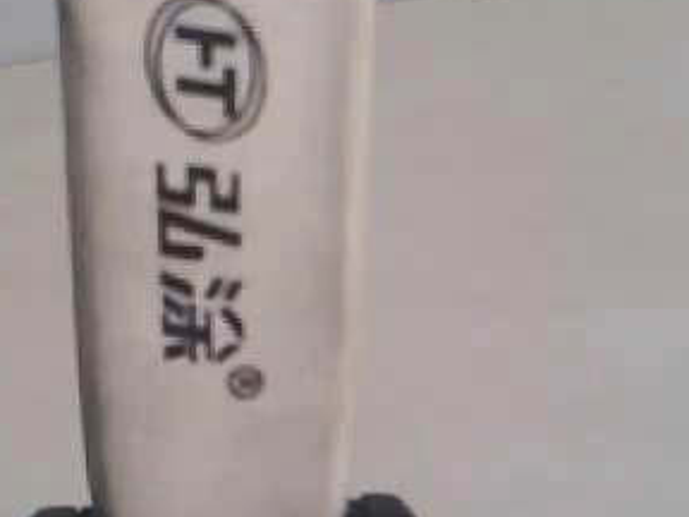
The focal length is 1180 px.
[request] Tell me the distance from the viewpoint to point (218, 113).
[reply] 88 mm
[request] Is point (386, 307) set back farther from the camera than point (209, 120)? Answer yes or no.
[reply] yes
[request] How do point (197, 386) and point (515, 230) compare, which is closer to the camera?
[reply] point (197, 386)
